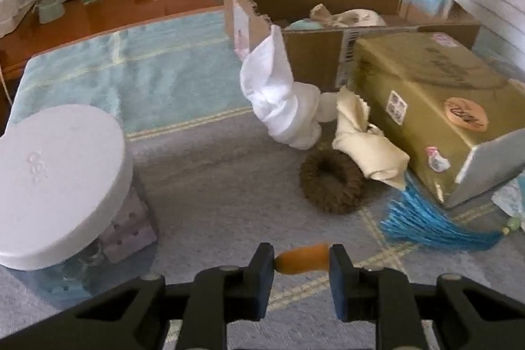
If the cream cloth near x=364, y=142 were nudged toward the picture's centre line, which way would it travel, left or right?

left

Pushing the blue tassel in a straight line until it touches the brown scrunchie: which way does the blue tassel travel in the camera's view, left or right?

left

If a tool sweeps the blue tassel rightward in the camera image, does the blue tassel get closer to the brown scrunchie?

no

